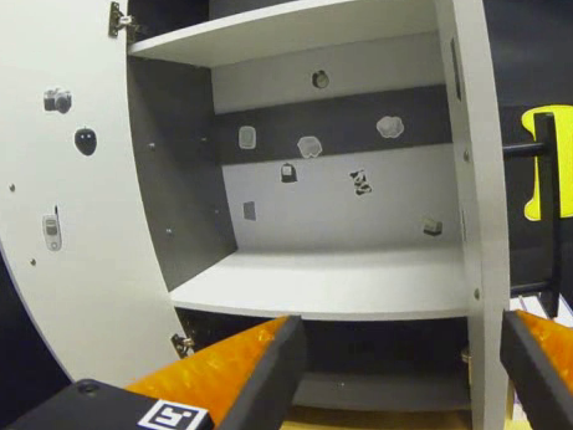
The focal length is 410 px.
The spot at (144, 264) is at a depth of 62.7 cm.
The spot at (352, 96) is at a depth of 72.8 cm.
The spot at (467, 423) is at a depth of 57.8 cm.
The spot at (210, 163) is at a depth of 83.5 cm.
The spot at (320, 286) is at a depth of 65.2 cm.
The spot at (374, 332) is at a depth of 79.9 cm.
